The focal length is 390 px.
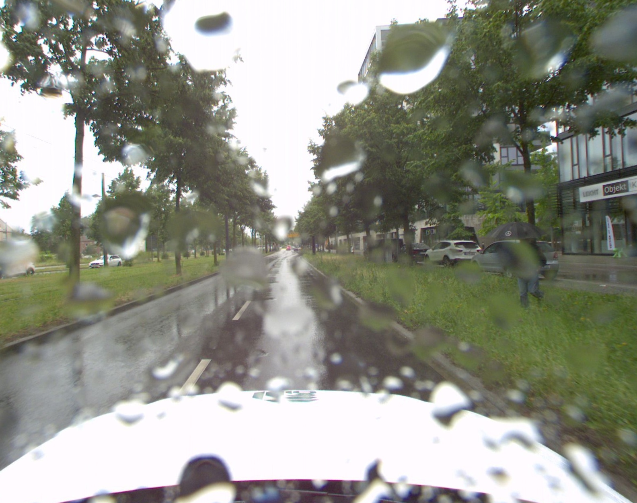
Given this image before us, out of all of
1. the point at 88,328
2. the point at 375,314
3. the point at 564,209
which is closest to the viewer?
the point at 88,328

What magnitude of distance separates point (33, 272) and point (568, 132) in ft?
104

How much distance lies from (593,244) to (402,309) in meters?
24.5

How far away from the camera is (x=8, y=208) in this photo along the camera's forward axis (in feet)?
67.7

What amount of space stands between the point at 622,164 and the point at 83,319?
95.3 ft

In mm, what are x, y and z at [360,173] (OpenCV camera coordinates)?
(2072, -4043, 20602)

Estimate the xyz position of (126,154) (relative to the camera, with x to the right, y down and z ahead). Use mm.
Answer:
(-6030, -2978, 11480)

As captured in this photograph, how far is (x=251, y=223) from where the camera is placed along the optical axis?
51540 millimetres

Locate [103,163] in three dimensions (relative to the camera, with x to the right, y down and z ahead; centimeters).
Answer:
(-683, -275, 1157)

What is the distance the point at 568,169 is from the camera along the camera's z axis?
93.8 ft

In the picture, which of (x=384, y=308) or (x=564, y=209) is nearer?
(x=384, y=308)

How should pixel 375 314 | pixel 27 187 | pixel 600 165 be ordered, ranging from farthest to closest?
pixel 600 165 → pixel 27 187 → pixel 375 314

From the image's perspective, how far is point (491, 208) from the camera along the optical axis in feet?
131

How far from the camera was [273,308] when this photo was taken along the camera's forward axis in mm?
9703

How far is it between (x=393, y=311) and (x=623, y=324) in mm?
3475

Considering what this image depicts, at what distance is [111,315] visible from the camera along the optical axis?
8.61 meters

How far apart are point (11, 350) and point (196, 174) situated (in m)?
16.0

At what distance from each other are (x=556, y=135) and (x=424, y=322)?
668cm

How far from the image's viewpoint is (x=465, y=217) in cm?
4969

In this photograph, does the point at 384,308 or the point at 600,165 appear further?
the point at 600,165

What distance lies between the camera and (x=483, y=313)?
20.0 ft

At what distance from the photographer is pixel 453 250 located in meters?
20.8

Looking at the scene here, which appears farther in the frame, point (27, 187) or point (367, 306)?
point (27, 187)
